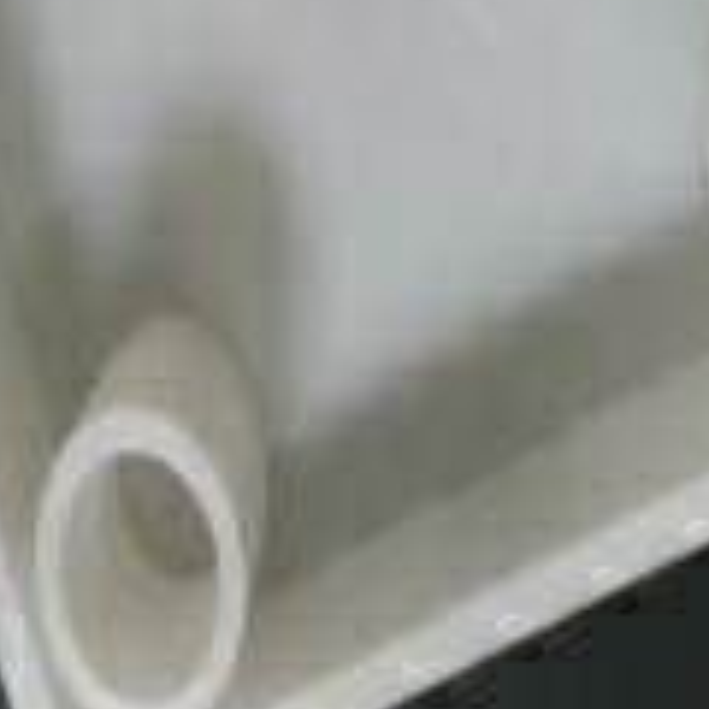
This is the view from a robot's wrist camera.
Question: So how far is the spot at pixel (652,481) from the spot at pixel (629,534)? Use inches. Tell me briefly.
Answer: Just about 0.3 inches.

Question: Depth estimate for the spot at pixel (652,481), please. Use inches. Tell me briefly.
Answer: Close to 5.7 inches.

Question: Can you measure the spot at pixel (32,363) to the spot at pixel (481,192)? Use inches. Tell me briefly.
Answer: About 3.1 inches.

